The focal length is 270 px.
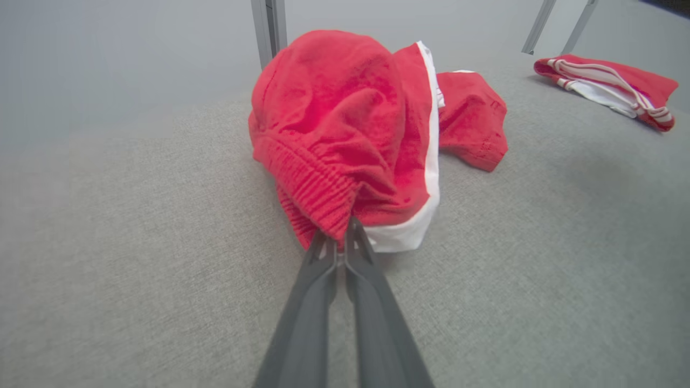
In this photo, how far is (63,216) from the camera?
168mm

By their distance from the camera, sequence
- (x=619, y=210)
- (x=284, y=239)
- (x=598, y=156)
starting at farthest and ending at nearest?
(x=598, y=156)
(x=619, y=210)
(x=284, y=239)

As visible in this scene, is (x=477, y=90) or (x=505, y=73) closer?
(x=477, y=90)

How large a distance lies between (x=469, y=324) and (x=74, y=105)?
0.697 metres

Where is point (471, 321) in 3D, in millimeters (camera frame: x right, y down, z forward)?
(66, 69, 137)

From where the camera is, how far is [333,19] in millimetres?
634

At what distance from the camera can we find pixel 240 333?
0.123 metres

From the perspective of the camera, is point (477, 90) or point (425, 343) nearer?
point (425, 343)

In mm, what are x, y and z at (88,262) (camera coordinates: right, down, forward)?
(-143, 41, 144)

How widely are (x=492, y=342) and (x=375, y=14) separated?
29.99 inches

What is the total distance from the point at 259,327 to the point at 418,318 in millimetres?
78

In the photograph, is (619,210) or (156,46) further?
(156,46)

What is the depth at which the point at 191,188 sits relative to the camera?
190 millimetres

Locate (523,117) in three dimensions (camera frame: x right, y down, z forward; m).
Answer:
(0.199, -0.079, 0.292)

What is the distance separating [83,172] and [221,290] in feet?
0.569

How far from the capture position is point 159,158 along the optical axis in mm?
218

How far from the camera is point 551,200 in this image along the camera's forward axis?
0.660 feet

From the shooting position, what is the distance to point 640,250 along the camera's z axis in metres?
0.179

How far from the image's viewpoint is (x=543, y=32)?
3.480 feet

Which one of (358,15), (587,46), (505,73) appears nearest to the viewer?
(505,73)

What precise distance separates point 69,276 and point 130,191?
2.69 inches

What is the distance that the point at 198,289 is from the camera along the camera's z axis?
0.136 metres

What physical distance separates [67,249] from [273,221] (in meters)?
0.120
